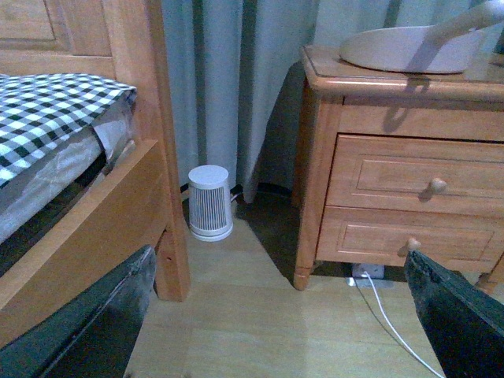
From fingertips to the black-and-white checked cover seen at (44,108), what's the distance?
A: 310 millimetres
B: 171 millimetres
A
